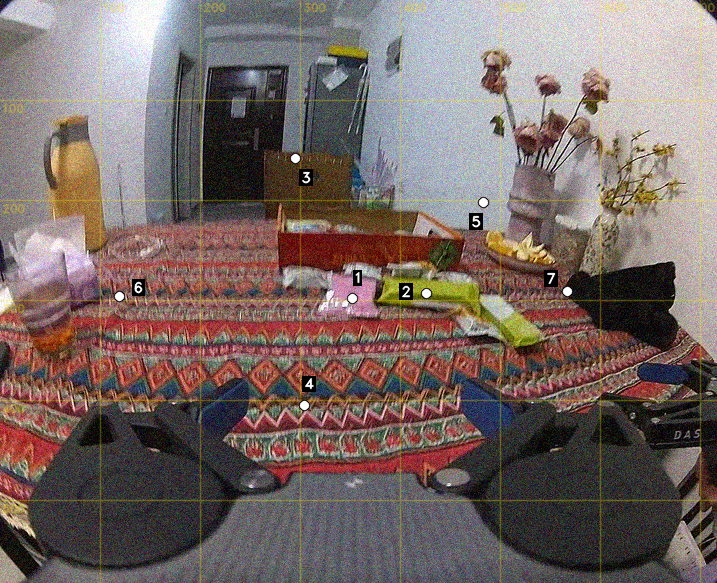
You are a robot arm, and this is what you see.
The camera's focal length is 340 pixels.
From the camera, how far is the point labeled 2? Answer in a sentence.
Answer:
The range from the camera to the point labeled 2 is 452 millimeters.
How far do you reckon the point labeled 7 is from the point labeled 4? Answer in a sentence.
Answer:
From the point labeled 7 to the point labeled 4 it is 564 millimeters.
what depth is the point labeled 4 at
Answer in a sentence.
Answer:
From where the picture was taken, the point labeled 4 is about 279 millimeters away.
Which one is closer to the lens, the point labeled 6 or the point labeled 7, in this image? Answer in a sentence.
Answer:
Of the two, the point labeled 6 and the point labeled 7, the one nearest the camera is the point labeled 6.
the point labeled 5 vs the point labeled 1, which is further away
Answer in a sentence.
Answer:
Comparing the point labeled 5 with the point labeled 1, the object at greater depth is the point labeled 5.
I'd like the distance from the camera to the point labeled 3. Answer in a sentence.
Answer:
The point labeled 3 sits 1355 millimeters from the camera.
